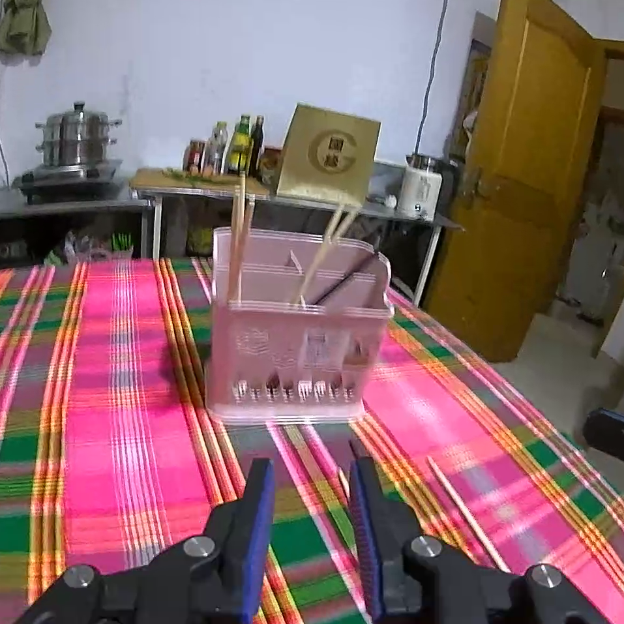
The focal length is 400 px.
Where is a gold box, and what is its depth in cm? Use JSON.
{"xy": [329, 153], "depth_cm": 113.8}
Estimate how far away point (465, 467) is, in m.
0.339
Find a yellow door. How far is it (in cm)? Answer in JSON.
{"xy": [518, 165], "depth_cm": 141.2}
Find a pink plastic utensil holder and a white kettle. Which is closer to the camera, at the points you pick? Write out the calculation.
Pink plastic utensil holder: at (299, 351), depth ≈ 31.8 cm
White kettle: at (423, 185), depth ≈ 128.2 cm
Comparison: 31.8 < 128.2
Closer to the camera: pink plastic utensil holder
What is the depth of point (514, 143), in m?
1.342
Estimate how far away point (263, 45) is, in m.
1.201
